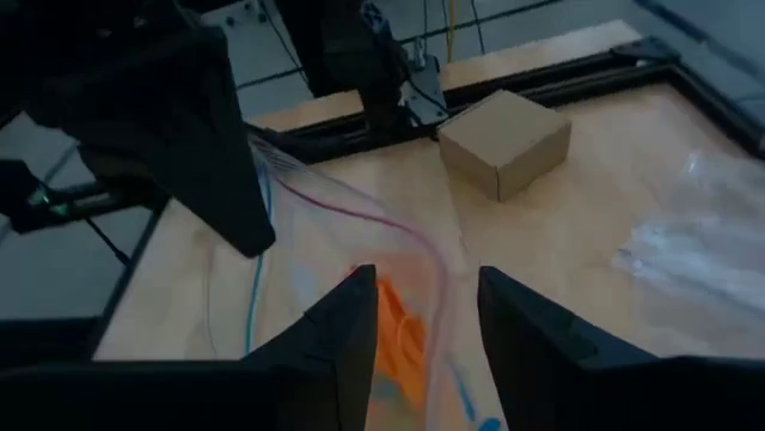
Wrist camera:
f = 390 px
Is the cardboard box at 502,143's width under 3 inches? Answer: No
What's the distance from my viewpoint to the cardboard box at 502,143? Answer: Approximately 16.4 inches
